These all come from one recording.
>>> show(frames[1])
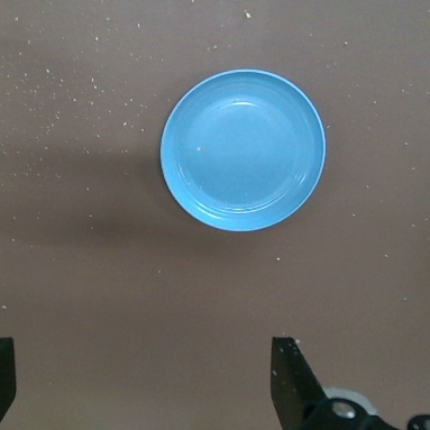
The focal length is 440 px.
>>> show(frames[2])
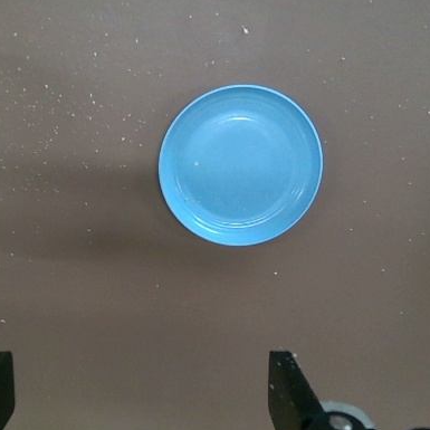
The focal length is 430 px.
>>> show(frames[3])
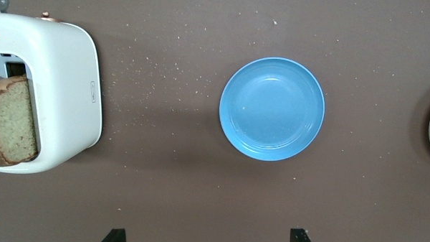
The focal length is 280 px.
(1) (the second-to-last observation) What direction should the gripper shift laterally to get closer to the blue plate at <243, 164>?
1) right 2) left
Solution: 1) right
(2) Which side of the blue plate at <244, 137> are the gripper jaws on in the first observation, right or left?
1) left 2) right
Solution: 1) left
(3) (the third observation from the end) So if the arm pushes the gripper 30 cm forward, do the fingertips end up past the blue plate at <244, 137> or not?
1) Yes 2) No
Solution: 2) No
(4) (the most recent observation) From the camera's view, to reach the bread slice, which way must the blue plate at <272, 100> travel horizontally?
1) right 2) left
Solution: 2) left
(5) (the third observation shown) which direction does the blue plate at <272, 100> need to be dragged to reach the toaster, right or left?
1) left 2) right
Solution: 1) left
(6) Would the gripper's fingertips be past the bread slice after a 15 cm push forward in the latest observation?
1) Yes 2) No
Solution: 2) No
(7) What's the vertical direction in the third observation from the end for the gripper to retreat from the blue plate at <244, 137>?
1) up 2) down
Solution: 2) down
